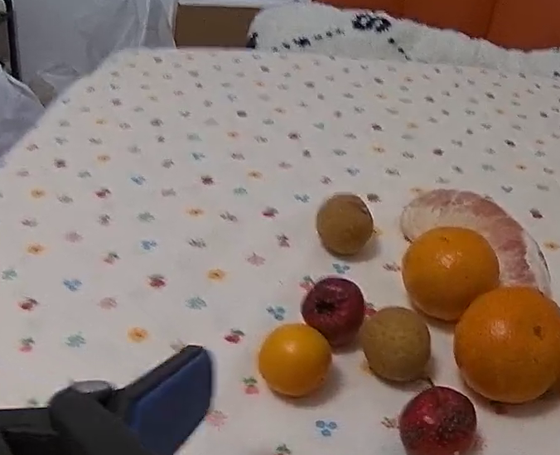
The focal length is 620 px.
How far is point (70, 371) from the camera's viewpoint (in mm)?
215

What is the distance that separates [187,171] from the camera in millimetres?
336

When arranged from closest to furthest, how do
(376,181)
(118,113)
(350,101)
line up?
(376,181) < (118,113) < (350,101)

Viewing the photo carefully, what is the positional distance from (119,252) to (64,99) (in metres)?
0.186

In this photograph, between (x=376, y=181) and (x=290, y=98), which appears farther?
(x=290, y=98)

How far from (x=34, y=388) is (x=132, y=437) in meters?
0.140

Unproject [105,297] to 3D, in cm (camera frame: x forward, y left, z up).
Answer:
(24.9, 7.3, -2.9)

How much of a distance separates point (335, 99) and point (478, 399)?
0.890 ft

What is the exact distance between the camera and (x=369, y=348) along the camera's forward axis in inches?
8.39

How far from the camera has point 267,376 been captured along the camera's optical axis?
0.205m

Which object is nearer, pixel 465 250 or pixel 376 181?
pixel 465 250

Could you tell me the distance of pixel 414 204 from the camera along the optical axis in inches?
11.66

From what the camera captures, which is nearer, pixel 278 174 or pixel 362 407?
pixel 362 407

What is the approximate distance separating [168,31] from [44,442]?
5.280ft

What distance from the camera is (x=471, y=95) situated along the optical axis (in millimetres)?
453

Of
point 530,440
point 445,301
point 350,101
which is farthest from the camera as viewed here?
point 350,101

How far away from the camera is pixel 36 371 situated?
21.3 centimetres

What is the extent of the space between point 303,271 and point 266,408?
0.252 feet

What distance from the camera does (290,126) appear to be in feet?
1.273

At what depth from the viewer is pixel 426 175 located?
343 mm

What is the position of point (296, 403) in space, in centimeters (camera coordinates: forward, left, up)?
(20.8, -0.4, -6.1)

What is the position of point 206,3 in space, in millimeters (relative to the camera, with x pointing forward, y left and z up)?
(1591, 215, 597)

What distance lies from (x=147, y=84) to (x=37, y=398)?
0.933 ft
